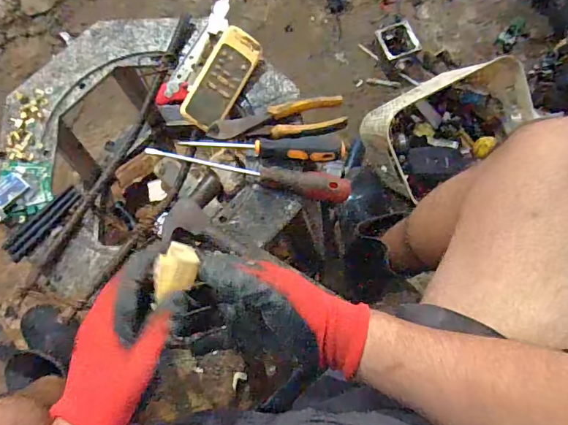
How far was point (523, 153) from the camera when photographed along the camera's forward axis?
391mm

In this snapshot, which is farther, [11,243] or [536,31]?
[536,31]

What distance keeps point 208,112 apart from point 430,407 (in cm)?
41.1

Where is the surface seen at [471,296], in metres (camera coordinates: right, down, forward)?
(0.174, 0.079, 0.399)

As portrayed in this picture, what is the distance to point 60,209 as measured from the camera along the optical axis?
51.3cm

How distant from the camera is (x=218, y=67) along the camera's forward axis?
541 millimetres

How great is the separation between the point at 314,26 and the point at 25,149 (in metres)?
0.694

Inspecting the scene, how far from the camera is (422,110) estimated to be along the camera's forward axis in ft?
2.659

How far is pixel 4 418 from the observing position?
47.4cm

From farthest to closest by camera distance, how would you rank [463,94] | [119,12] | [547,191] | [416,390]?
[119,12], [463,94], [547,191], [416,390]

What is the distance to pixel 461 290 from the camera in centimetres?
41.2

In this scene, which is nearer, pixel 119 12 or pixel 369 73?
pixel 369 73

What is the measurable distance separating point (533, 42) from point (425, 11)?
23.9cm

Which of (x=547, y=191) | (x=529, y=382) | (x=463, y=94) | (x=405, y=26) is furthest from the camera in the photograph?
(x=405, y=26)

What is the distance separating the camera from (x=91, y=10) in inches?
41.48

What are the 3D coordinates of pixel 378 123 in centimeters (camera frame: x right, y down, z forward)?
(16.6, -15.8, 76.4)

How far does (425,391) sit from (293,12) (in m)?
0.902

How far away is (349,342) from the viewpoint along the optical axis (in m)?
0.353

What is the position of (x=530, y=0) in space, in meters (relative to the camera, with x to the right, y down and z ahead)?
(0.537, -0.463, 0.960)

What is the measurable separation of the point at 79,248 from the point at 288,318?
0.986 feet

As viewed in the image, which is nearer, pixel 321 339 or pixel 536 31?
pixel 321 339

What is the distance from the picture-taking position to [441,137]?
825mm

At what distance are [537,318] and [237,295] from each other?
25.1 cm
